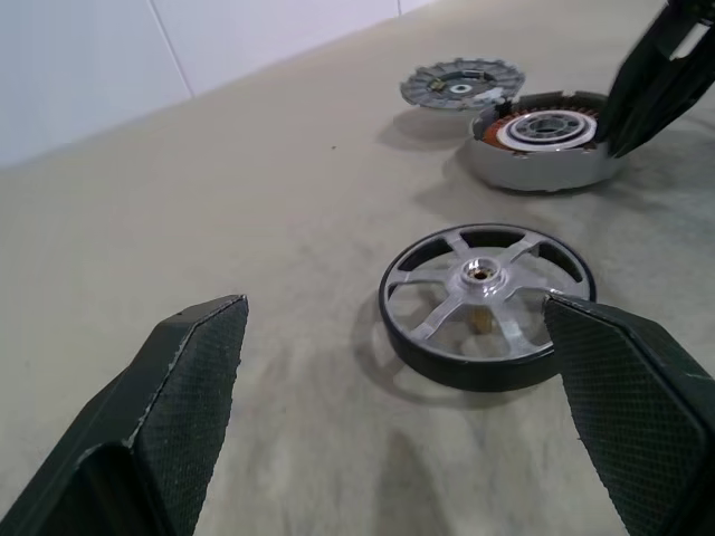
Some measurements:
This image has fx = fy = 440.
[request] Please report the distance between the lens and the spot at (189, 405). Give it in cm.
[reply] 7.1 centimetres from the camera.
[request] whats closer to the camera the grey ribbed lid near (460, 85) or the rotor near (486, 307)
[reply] Closer: the rotor
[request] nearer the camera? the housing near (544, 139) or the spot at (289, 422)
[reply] The spot at (289, 422) is nearer the lens.
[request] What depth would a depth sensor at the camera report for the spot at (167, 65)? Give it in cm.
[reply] Depth: 60.6 centimetres.
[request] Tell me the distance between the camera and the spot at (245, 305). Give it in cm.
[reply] About 10.0 centimetres from the camera.
